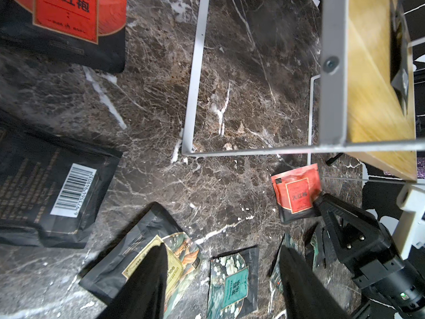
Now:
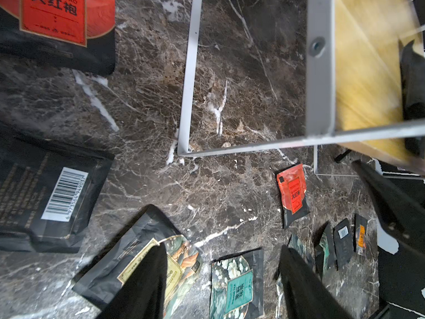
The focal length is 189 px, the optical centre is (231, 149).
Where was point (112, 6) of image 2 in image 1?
[123, 4]
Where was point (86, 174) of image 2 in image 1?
[94, 171]
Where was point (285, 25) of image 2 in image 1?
[285, 31]
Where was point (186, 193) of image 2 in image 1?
[188, 192]
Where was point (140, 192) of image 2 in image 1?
[145, 189]
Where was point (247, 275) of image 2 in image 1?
[243, 272]
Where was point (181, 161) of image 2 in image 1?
[185, 160]
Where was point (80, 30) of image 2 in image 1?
[91, 27]
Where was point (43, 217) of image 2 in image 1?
[52, 213]
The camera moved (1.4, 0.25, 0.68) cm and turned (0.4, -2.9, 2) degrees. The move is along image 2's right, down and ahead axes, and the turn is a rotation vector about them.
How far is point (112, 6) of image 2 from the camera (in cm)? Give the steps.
In image 1: (123, 4)
Lens distortion: small, but non-square pixels can throw off triangulation
Depth by eye ≈ 16.8 cm
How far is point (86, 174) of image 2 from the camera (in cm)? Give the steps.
In image 1: (94, 171)
Lens distortion: small
Without the rotation = (94, 171) rotated by (-0.4, 2.9, -2) degrees = (109, 176)
Disparity in x = 109 − 86 = 23 px
Pixels from centre = 109 − 231 = -122 px
Depth = (focal length × move right − pixels from centre × move ahead) ÷ disparity = (189 × 1.4 − (-122) × 0.68) ÷ 23 = (264.6 − (-82.96)) ÷ 23 = 347.56 ÷ 23 = 15.1 cm
